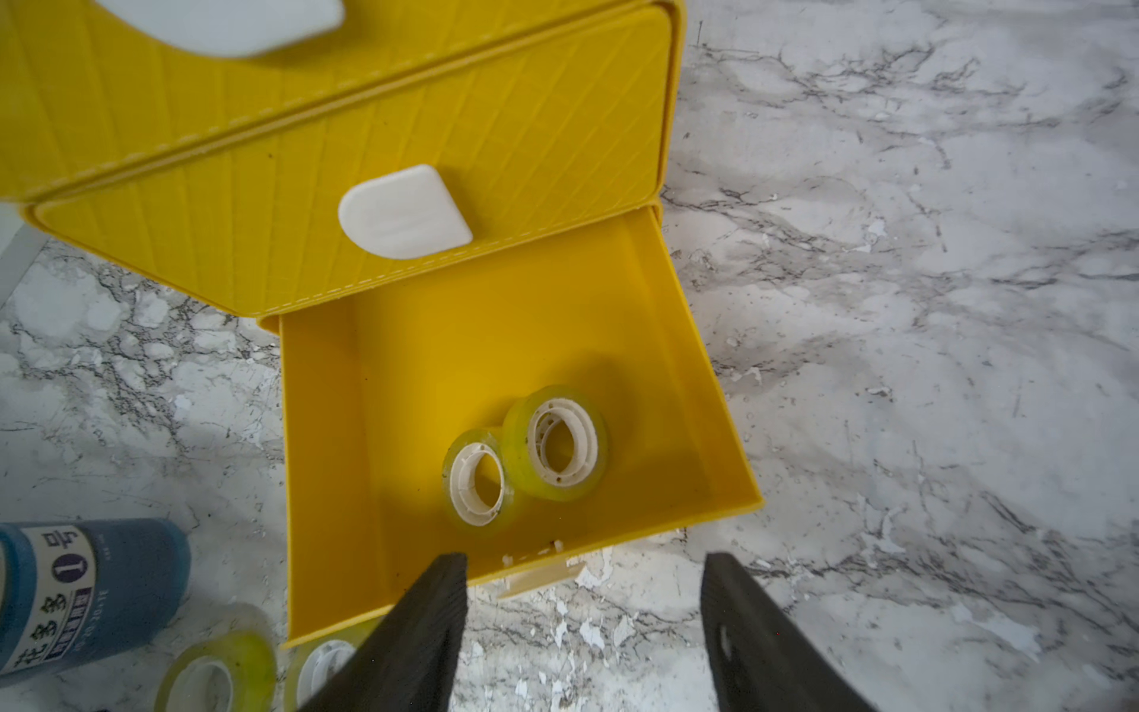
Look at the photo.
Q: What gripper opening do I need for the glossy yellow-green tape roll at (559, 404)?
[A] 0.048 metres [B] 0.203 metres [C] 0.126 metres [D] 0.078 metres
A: [A]
